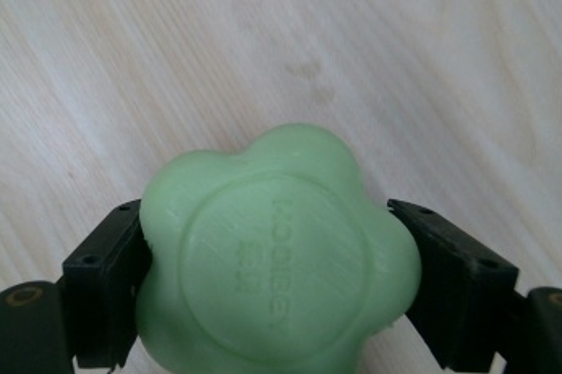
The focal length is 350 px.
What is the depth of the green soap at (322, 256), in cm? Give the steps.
Actual size: about 5.5 cm
Opposite edges: (154, 256), (417, 256)
Size in pixels = 417 - 154 = 263 px
Depth = focal length * actual size / size in pixels = 350 * 5.5 / 263 = 7.3 cm
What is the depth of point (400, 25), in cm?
12.4
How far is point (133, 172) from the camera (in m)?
0.125
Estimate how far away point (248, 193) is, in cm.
6.8
